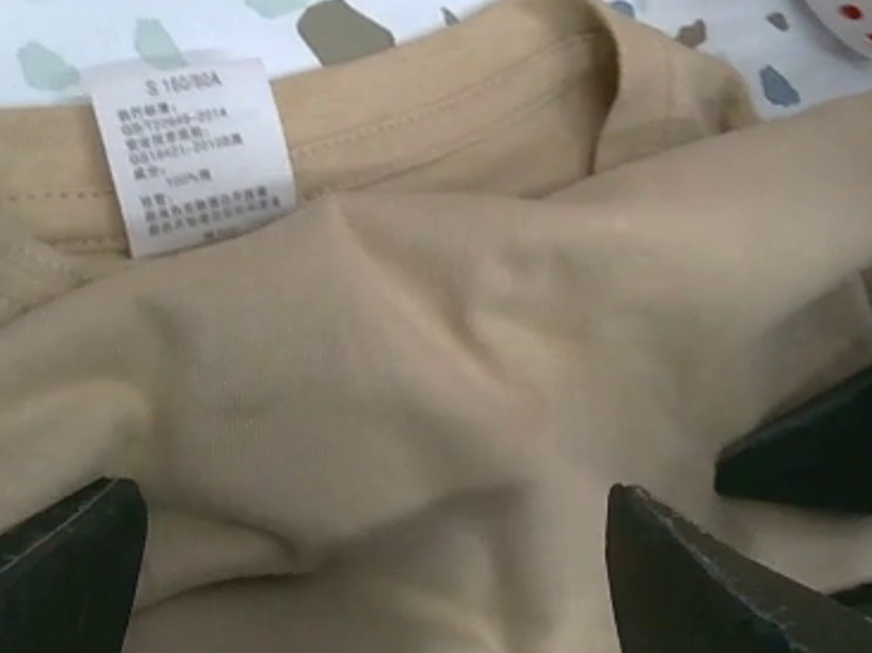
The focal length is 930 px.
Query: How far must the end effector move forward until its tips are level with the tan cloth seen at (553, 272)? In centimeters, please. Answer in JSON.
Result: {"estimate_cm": 4.4}
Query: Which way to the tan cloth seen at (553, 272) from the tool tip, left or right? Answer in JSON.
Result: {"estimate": "right"}
